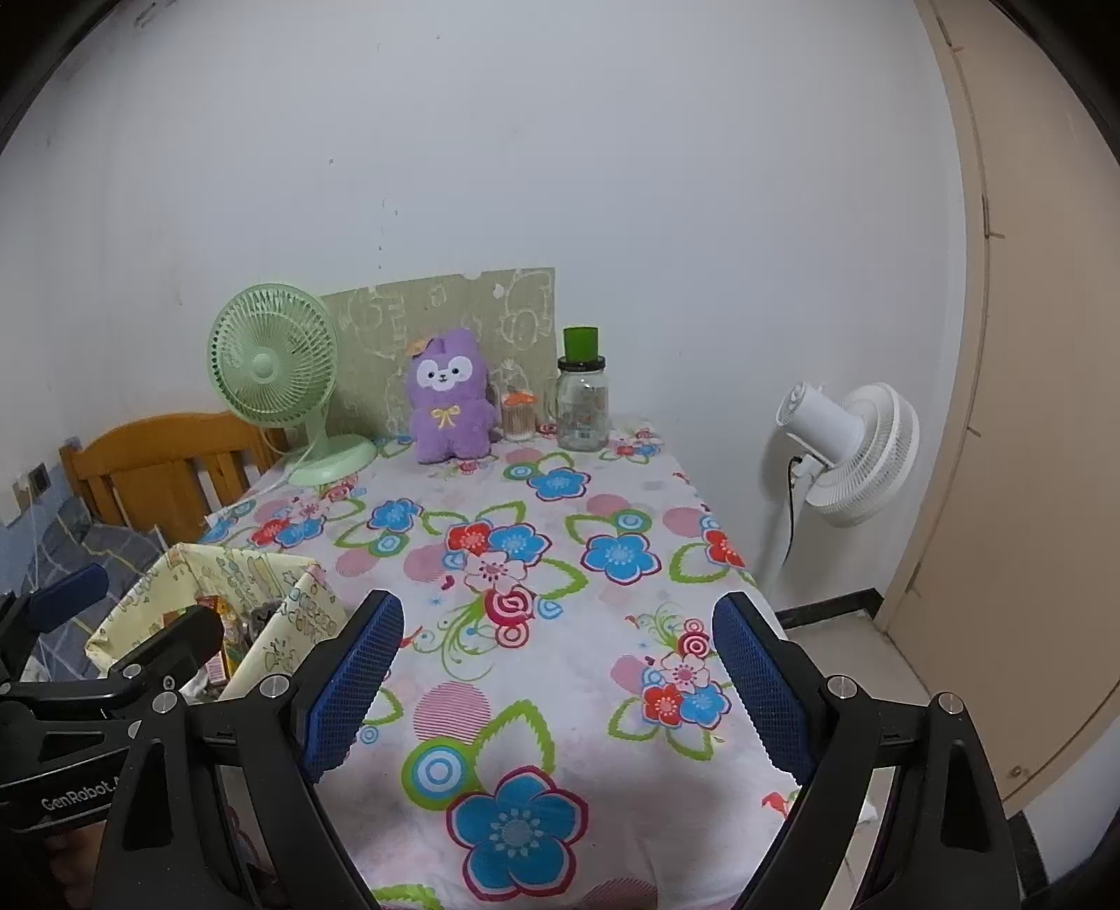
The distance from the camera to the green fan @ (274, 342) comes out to 0.47 metres.
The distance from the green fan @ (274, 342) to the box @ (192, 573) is 0.33 metres.
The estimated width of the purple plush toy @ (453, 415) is 0.12 metres.
